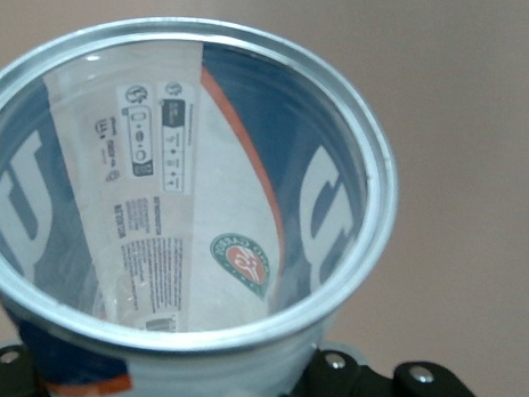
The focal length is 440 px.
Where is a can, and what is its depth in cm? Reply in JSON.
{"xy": [171, 188], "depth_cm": 16.6}
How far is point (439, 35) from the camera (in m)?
0.349
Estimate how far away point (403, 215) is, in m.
0.355
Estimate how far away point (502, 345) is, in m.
0.355
